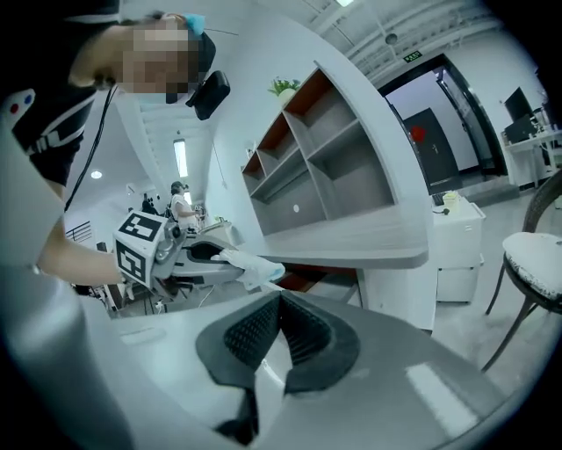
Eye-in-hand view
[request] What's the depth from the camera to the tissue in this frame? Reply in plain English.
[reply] Somewhere near 19.4 cm.
